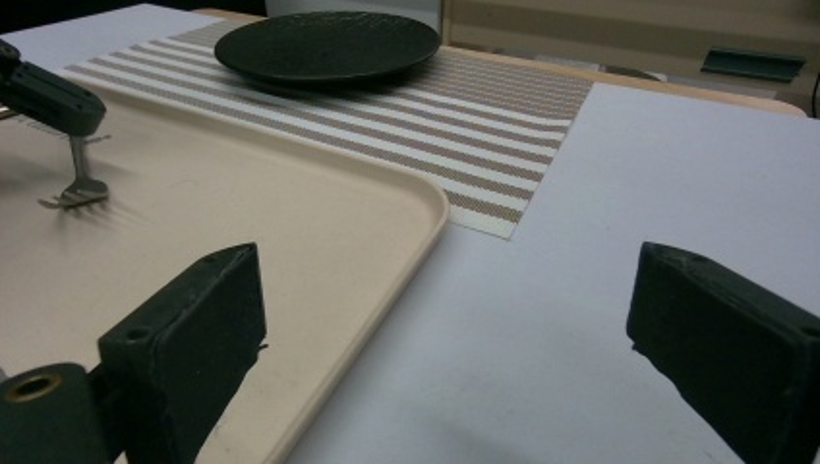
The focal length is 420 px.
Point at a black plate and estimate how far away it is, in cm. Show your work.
Location: (329, 45)
Endpoints: (215, 47), (438, 47)
Apparent size = 438 - 215 = 223 px
True size: about 20.2 cm
Distance from the camera = focal length * true size / apparent size = 420 * 20.2 / 223 = 38.0 cm
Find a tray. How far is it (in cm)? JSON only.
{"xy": [217, 184], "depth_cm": 24.5}
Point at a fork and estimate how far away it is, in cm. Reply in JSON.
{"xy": [86, 190], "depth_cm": 23.3}
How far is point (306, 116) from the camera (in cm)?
31.9
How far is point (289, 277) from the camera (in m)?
0.19
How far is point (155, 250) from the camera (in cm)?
20.2
